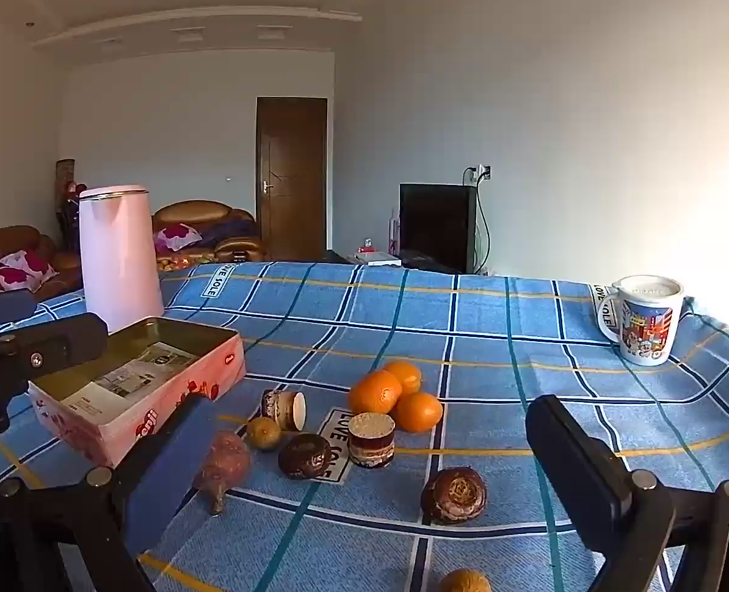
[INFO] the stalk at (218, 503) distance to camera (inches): 7.9
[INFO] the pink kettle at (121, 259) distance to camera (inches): 18.4
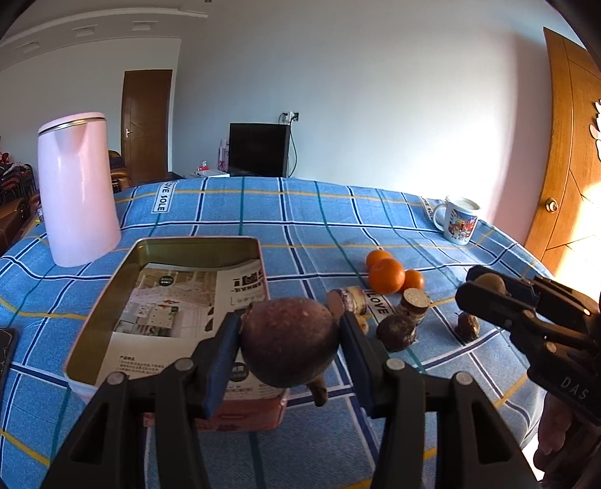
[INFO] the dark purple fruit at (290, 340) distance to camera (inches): 3.7
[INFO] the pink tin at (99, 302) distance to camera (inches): 5.6
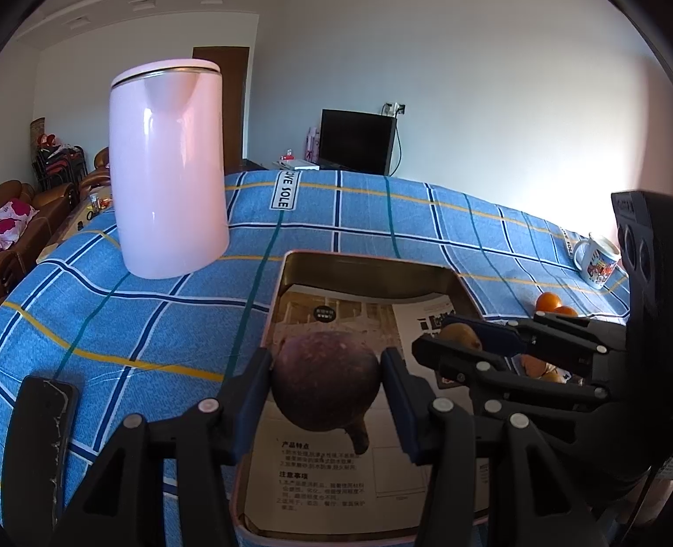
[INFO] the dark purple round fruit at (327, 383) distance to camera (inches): 3.7
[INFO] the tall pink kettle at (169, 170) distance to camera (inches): 7.6
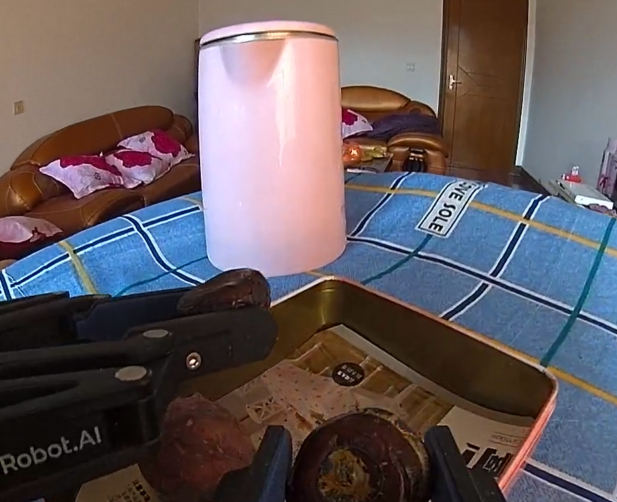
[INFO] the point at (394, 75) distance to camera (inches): 151.4
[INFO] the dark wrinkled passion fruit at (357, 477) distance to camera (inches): 3.6
